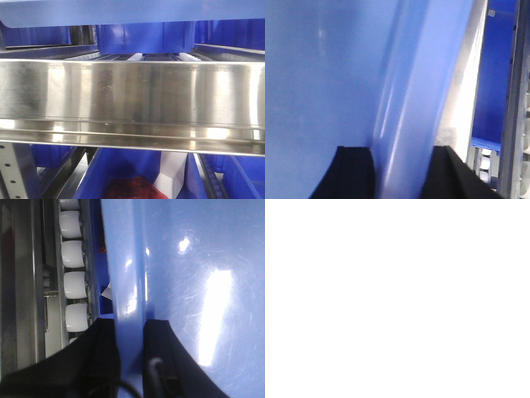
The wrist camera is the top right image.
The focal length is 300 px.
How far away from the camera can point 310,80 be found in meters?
0.182

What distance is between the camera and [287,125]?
180mm

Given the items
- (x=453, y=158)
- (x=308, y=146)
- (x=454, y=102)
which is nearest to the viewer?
(x=453, y=158)

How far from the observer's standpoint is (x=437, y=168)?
97 mm

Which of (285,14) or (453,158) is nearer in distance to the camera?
(453,158)

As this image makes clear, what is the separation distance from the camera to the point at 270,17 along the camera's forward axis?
0.598 ft

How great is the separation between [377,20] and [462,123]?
0.097m

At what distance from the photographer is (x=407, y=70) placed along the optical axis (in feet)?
0.340

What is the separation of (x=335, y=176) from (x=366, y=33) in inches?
4.55

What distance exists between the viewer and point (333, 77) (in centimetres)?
18.4

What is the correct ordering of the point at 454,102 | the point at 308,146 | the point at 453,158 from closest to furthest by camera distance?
the point at 453,158 < the point at 308,146 < the point at 454,102

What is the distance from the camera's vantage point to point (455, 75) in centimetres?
22.9

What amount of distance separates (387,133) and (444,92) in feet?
0.082

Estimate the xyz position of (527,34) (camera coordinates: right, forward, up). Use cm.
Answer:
(11.6, 26.9, 5.8)

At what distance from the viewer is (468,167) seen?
0.098m

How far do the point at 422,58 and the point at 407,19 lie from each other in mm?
73

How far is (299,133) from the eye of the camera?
0.180 m

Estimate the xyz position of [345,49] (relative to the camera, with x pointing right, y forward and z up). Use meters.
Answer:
(-0.032, 0.185, 0.031)

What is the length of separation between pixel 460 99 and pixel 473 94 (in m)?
0.011

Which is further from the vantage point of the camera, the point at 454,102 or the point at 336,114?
the point at 454,102

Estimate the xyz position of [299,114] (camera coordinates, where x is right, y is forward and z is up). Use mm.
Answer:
(-59, 180, -9)

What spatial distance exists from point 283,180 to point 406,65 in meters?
0.119

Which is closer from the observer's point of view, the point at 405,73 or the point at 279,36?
the point at 405,73
